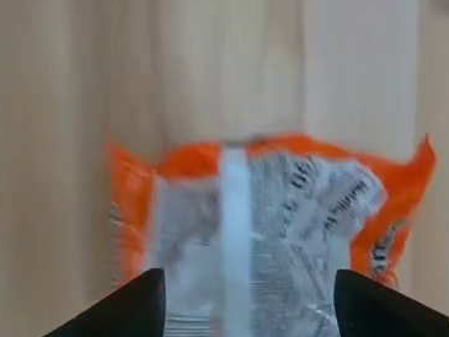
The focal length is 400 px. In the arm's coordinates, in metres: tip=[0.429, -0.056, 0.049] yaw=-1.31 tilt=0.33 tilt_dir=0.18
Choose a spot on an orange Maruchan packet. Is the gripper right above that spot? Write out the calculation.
Orange Maruchan packet: pixel (273, 210)
Where the gripper would land: (245, 274)
Offset right in the image: about 0.009 m
Offset up in the image: about 0.021 m
Image right, in the arm's axes = (cos(yaw), sin(yaw)) = (cos(-1.31), sin(-1.31)) = (0.258, -0.966)
Image up, in the arm's axes = (-sin(yaw), cos(yaw)) = (0.966, 0.258)
Move = offset right * image right + offset up * image up = 0.009 * (0.258, -0.966) + 0.021 * (0.966, 0.258) = (0.023, -0.003) m
New position = tip + move = (0.429, -0.056) + (0.023, -0.003) = (0.452, -0.059) m
Distance to move = sqrt(0.023^2 + (-0.003)^2) = 0.023 m
Lined up (within 0.02 m)? 0.023 >= 0.02, so no
